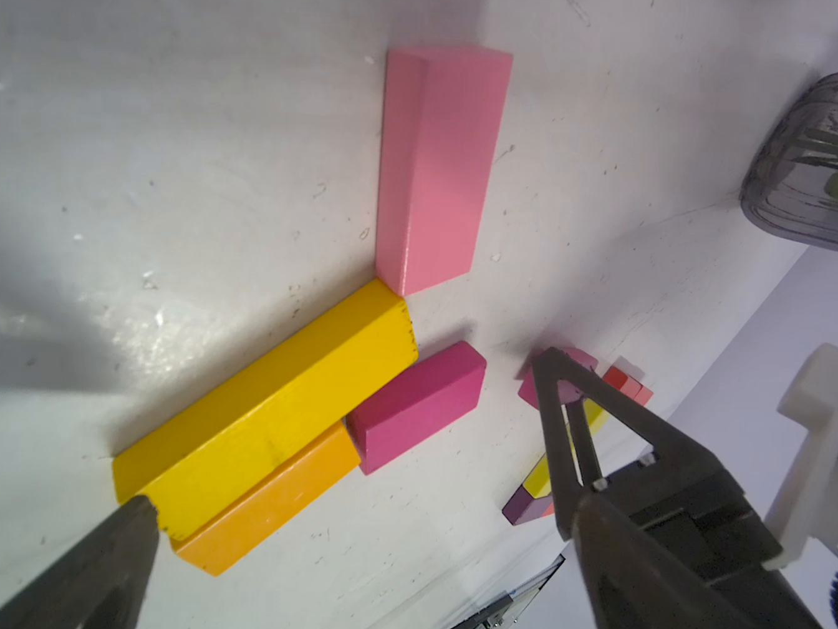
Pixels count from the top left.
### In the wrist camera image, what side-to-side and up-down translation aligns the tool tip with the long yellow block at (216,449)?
Approximately 41 millimeters left and 0 millimeters up.

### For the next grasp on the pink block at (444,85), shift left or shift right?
Right, judging by the image.

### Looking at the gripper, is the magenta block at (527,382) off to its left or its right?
Looks like right.

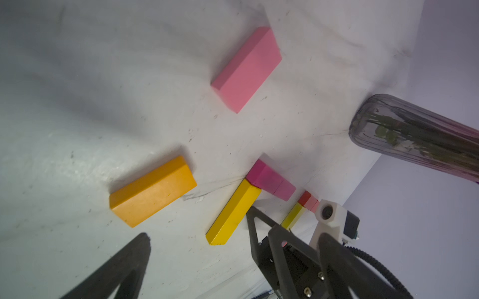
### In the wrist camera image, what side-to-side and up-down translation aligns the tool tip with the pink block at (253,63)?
Approximately 14 millimeters right and 83 millimeters up.

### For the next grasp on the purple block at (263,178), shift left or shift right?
Right, judging by the image.

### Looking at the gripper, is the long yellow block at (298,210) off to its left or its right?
Looks like right.

